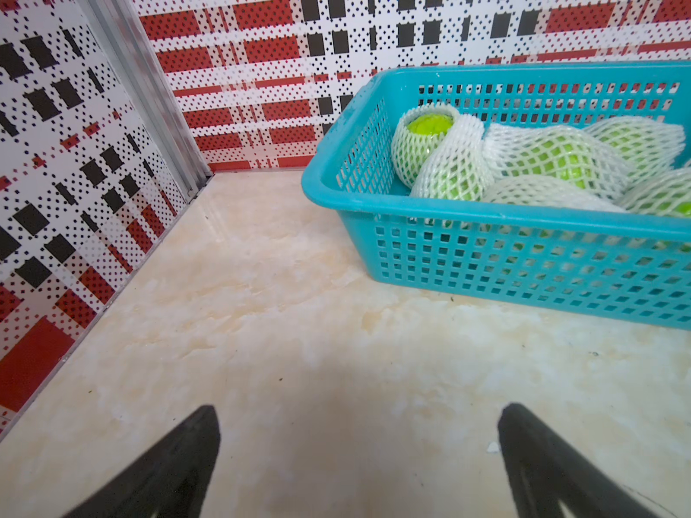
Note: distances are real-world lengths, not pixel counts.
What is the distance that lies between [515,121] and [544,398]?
0.921 ft

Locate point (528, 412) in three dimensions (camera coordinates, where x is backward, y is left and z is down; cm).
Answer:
(-8.6, -5.5, 4.3)

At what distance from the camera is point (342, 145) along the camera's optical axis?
22.9 cm

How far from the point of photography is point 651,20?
309 millimetres

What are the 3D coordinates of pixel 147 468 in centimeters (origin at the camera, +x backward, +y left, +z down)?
(-7.0, 4.6, 4.5)

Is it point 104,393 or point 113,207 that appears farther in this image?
point 113,207

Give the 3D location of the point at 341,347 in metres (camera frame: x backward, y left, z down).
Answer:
(-0.224, 0.002, 0.063)

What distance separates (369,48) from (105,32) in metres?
0.302

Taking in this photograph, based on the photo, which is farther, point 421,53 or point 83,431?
point 421,53

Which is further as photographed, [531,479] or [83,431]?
[83,431]

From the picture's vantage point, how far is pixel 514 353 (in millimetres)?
202

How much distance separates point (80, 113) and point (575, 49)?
0.568 m

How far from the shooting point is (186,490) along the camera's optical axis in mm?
84

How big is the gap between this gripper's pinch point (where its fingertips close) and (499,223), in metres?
0.109

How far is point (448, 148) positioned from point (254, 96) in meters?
0.292

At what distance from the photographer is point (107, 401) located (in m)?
0.221

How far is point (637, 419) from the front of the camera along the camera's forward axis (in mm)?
166

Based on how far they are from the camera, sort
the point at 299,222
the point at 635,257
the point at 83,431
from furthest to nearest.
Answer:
the point at 299,222, the point at 83,431, the point at 635,257

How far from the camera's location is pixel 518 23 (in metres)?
0.324

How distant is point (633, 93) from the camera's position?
0.910 feet

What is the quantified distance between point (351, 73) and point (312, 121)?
8.2 centimetres

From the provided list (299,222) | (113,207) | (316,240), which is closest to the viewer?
(316,240)

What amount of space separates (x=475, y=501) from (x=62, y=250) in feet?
1.330

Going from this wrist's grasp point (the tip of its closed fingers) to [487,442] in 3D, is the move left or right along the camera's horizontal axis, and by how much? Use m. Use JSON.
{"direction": "right", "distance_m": 0.080}

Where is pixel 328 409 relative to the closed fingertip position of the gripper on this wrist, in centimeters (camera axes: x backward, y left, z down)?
(-9.9, 1.5, 4.4)

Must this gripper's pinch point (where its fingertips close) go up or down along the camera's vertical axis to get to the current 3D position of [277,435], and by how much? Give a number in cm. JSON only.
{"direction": "down", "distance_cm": 5.6}

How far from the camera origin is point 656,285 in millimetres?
163
